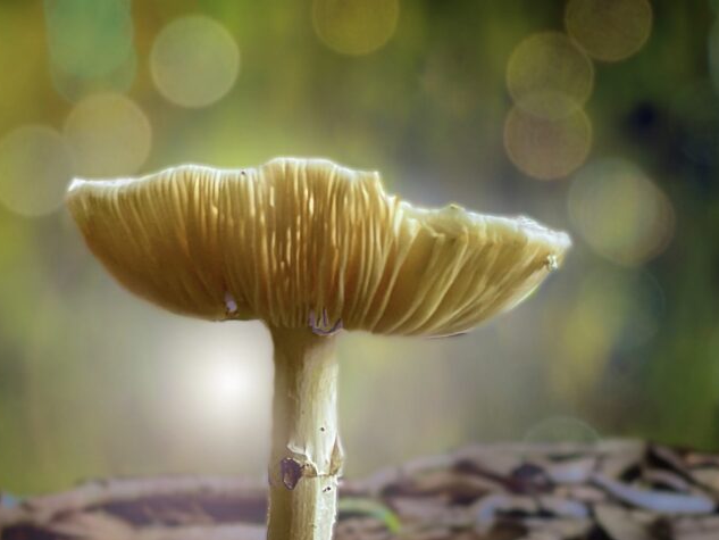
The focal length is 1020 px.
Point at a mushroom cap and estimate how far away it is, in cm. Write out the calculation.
Pixel: (309, 247)
Opposite edges: (77, 223), (554, 267)
Span in pixels = sqrt((554 - 77)**2 + (267 - 223)**2) = 479 px
Real span ~ 6.8 cm
Depth = focal length * real span / span in pixels = 1020 * 6.8 / 479 = 14.5 cm
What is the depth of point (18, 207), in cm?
23.9
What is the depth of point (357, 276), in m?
0.148
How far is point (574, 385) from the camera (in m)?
0.252
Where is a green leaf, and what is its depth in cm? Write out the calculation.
Pixel: (370, 512)
Opposite edges: (337, 500), (400, 522)
Span in pixels = sqrt((400 - 337)**2 + (522 - 500)**2) = 67 px
Real span ~ 1.6 cm
Depth = focal length * real span / span in pixels = 1020 * 1.6 / 67 = 24.4 cm
